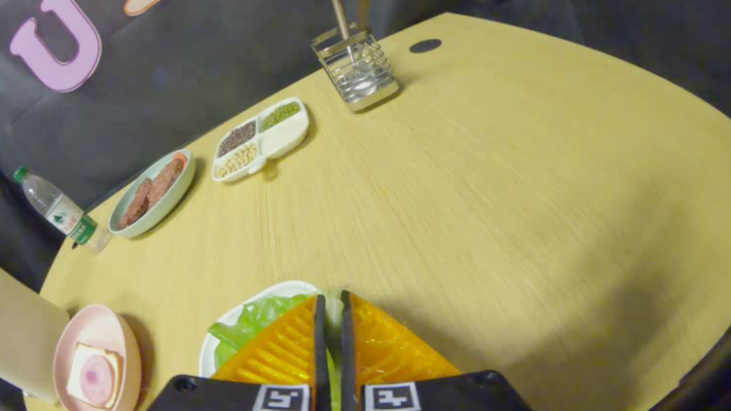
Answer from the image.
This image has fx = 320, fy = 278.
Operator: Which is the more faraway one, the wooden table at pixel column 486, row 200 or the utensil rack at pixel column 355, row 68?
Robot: The utensil rack
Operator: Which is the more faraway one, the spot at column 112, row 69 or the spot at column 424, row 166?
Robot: The spot at column 112, row 69
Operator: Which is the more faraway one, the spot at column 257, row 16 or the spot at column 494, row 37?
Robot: The spot at column 257, row 16
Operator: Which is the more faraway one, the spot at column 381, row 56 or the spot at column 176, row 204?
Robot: The spot at column 176, row 204
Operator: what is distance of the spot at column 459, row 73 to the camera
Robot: 36.4 cm
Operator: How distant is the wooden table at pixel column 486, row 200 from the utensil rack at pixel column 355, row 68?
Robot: 26.0 cm
